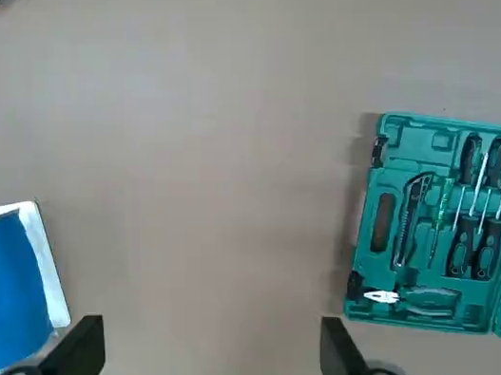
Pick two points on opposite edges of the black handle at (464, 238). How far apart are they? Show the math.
Physical size ~ 10.6 cm
Endpoints: (454, 276), (470, 216)
Apparent size = sqrt((470 - 454)**2 + (276 - 216)**2) = 62 px
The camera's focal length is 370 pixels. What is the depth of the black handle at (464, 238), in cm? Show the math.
Depth = focal length * physical size / apparent size = 370 * 10.6 / 62 = 63.3 cm
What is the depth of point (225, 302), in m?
0.672
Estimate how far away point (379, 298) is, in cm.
63.1
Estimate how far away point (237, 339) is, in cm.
68.6
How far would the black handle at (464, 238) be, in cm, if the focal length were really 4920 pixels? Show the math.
Depth = focal length * physical size / apparent size = 4920 * 10.6 / 62 = 841.2 cm
